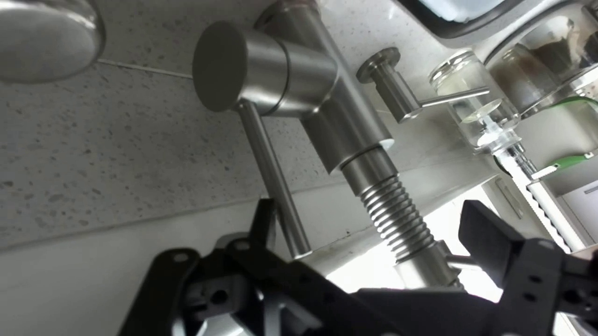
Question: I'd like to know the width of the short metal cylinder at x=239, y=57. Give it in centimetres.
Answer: 3.4 cm

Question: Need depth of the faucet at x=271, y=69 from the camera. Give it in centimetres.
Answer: 17.3 cm

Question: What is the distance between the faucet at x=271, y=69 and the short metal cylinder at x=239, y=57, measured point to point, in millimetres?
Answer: 17 mm

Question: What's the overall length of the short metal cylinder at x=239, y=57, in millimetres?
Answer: 51 mm

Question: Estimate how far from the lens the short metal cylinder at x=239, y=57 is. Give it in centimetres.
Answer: 16.3 cm

